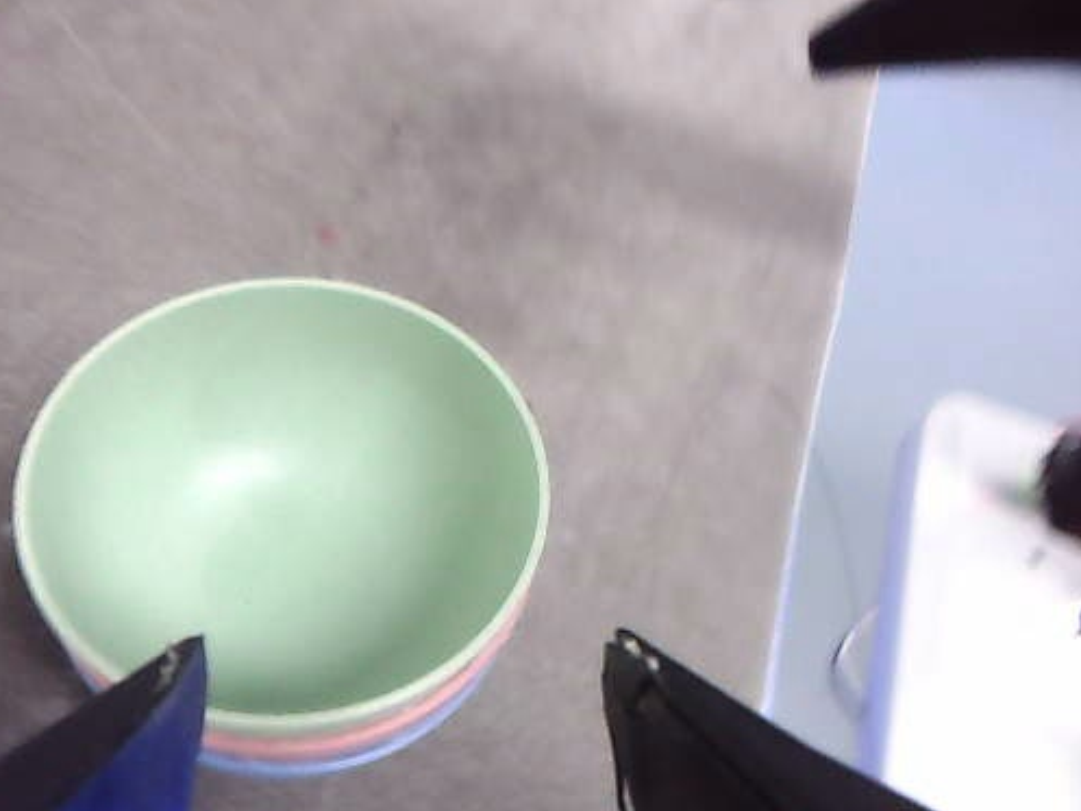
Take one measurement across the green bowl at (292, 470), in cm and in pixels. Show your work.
True size ≈ 14.8 cm
Edge pixels: (55, 389), (509, 611)
Size in the image = √((509 - 55)² + (611 - 389)²) = 505 px
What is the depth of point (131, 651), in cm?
30.0
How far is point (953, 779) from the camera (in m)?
0.381
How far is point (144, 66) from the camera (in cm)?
52.7
